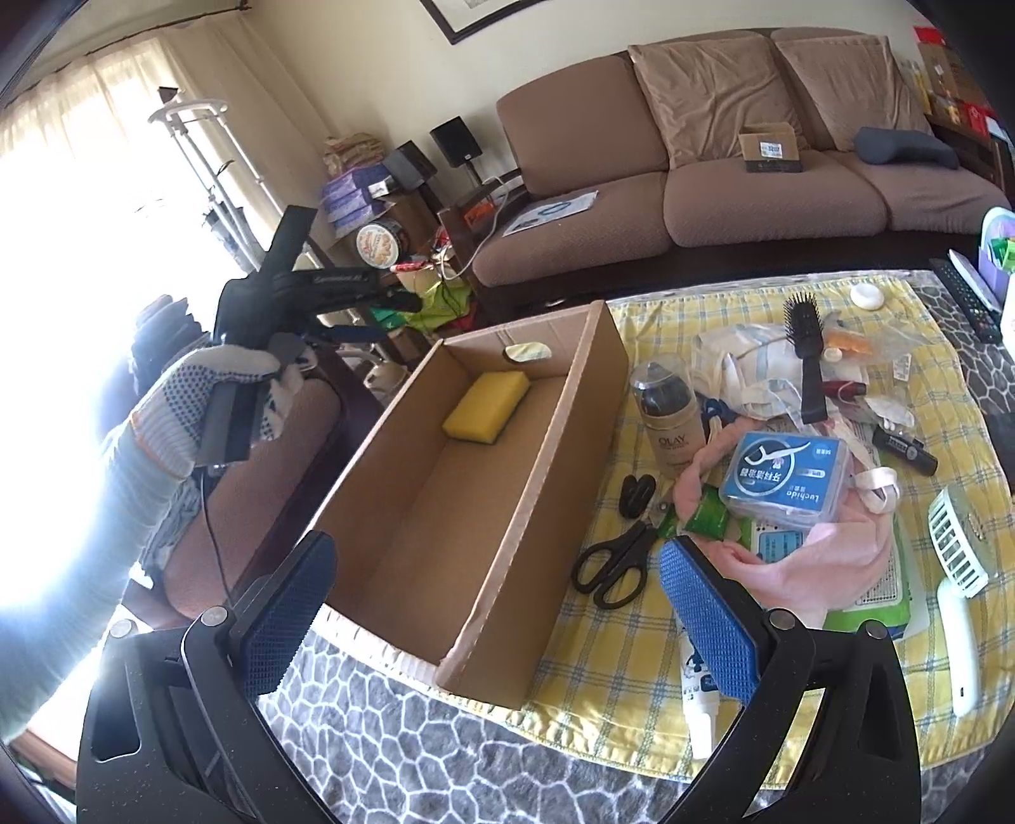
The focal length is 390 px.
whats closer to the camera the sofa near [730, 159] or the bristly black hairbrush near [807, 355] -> Pretty sure it's the bristly black hairbrush.
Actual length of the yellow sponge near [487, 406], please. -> It's 10.5 cm long.
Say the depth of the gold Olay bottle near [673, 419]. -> It's about 26.9 cm away.
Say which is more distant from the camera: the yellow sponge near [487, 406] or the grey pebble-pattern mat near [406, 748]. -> The yellow sponge is deeper.
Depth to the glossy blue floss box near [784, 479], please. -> It's 20.0 cm away.
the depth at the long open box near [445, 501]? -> It's about 41.3 cm away.
